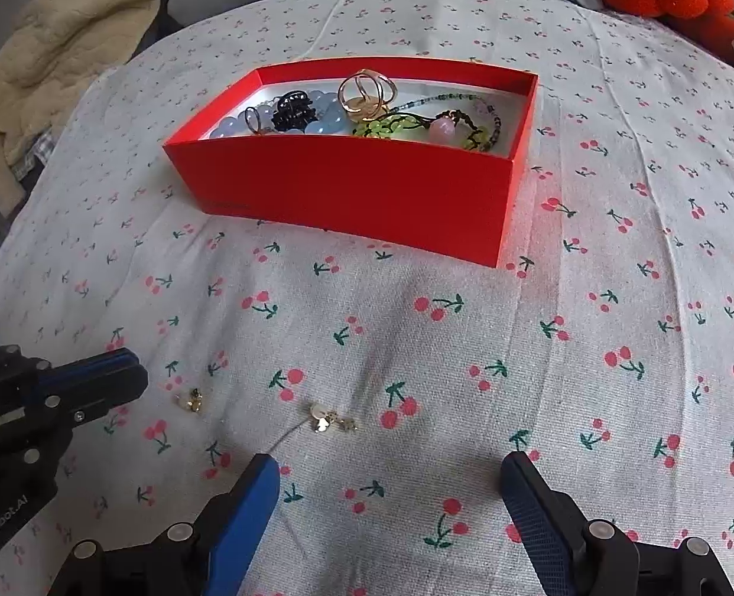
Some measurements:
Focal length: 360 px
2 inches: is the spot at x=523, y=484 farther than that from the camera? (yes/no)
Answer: yes
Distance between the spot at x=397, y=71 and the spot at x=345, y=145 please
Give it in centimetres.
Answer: My estimate is 9.1 centimetres.
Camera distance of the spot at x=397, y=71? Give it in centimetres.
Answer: Roughly 17.8 centimetres.
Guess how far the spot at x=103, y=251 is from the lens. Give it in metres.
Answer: Somewhere near 0.207 metres.
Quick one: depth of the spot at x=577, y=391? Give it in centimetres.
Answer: Approximately 11.4 centimetres.
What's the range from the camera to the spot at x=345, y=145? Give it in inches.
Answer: 5.1 inches, roughly.
